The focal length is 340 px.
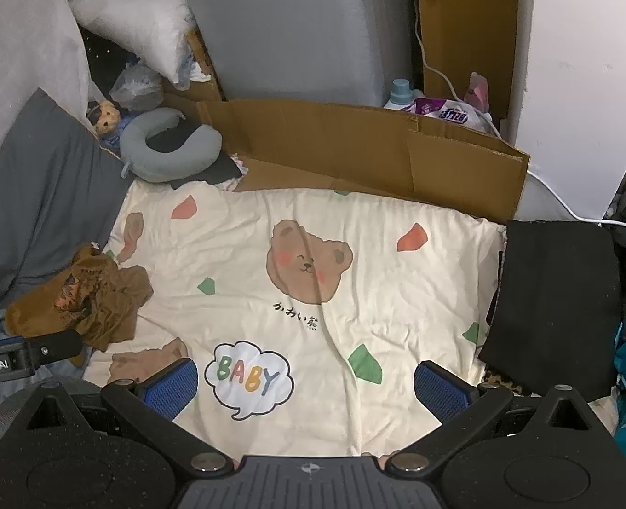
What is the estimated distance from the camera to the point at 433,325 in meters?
0.581

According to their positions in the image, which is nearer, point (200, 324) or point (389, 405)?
point (389, 405)

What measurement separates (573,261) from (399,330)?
350 mm

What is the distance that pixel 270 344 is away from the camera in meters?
0.629

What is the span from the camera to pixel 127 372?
25.41 inches

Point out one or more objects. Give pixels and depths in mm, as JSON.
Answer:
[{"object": "folded black cloth", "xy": [555, 306], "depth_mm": 455}]

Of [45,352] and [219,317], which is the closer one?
[45,352]

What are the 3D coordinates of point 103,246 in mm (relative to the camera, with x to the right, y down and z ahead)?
(-608, -36, 873)

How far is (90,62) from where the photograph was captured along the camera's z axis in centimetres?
77.7

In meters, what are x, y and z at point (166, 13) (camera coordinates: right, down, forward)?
(-0.374, -0.635, 0.669)

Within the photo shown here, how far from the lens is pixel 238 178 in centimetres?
95.6

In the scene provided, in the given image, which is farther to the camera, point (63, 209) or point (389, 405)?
point (63, 209)

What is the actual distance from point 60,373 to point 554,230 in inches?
43.02

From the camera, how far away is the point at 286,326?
25.42 inches

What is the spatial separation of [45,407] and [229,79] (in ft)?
3.129

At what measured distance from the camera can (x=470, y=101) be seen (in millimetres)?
621

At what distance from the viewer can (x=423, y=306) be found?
60.8 centimetres

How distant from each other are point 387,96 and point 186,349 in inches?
29.24
